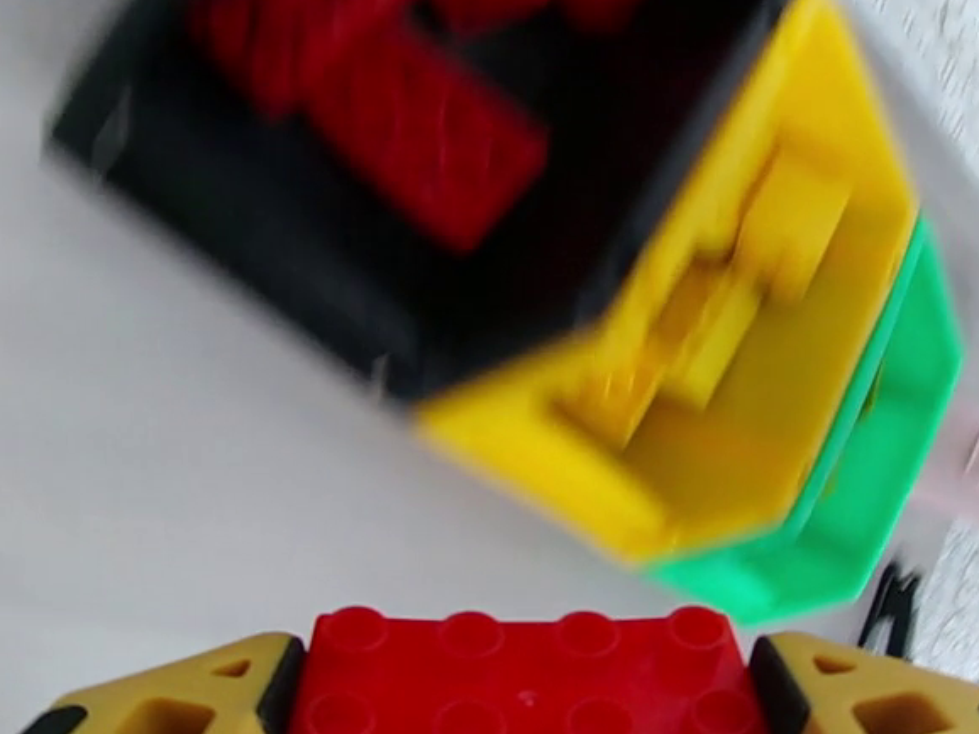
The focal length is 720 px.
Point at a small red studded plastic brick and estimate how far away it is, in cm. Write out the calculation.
Location: (427, 129)
Edges: (376, 189), (474, 76)
Size in the image = √((474 - 376)² + (189 - 76)²) = 150 px
True size ≈ 3.9 cm
Depth = focal length · true size / size in the image = 720 · 3.9 / 150 = 18.7 cm
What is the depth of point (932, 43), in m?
0.36
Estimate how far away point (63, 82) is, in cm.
14.3
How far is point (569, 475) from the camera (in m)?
0.21
